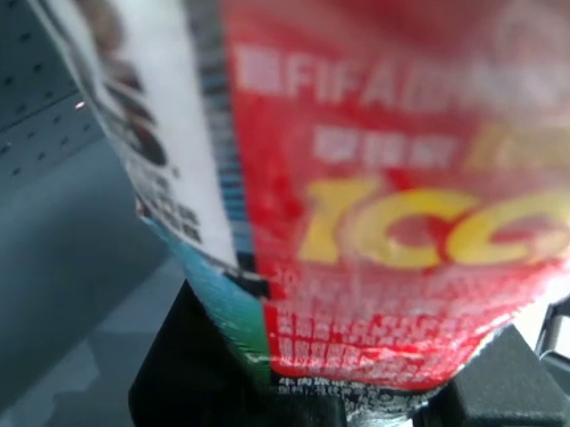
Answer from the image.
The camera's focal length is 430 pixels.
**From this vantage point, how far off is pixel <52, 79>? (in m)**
0.342 m.

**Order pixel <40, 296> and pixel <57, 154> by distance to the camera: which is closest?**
Pixel <40, 296>.

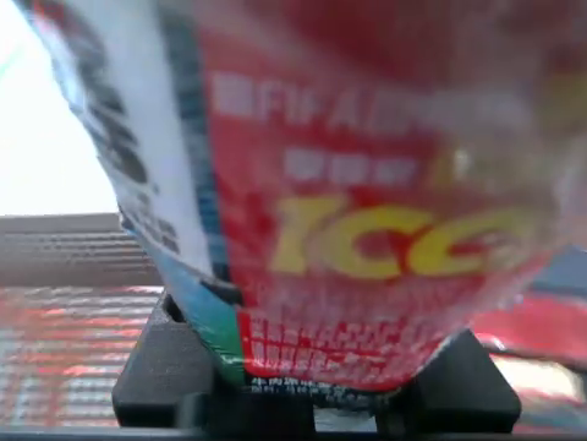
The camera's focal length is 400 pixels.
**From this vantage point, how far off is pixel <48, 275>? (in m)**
0.363 m.

